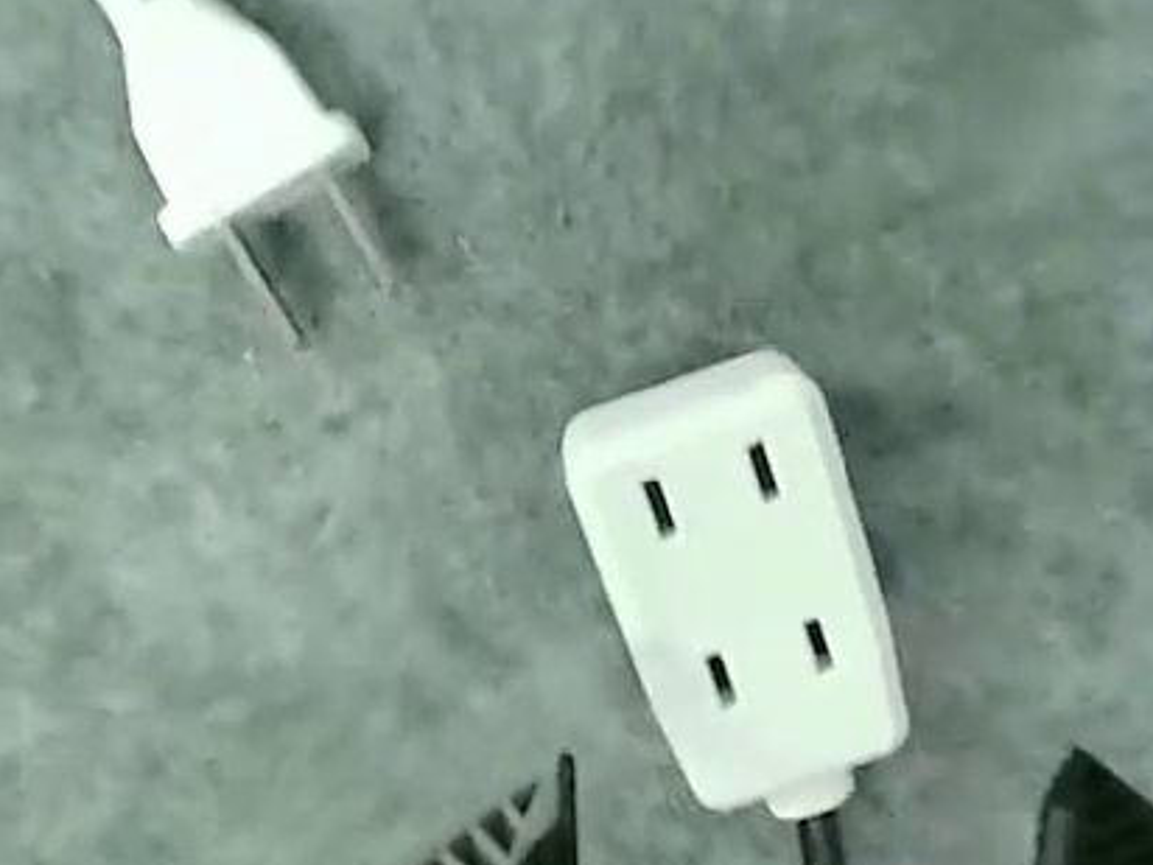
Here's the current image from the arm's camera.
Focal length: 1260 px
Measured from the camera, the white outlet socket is 14 cm away.
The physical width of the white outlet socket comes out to 3 cm.
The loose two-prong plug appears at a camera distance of 14 cm.
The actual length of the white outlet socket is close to 5 cm.
